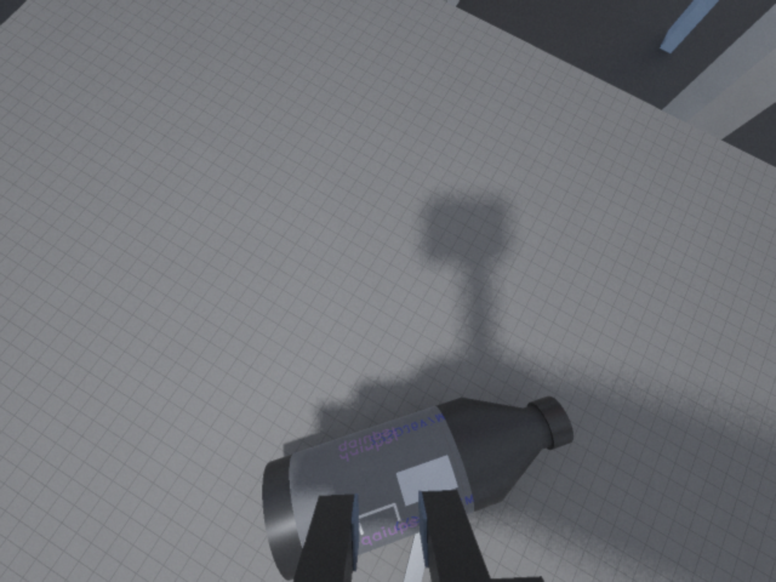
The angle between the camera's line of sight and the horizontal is 76°.
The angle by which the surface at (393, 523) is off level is 29°.
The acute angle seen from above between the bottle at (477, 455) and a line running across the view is 17°.
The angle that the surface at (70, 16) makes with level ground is 0°.
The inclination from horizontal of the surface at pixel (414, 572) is 1°.
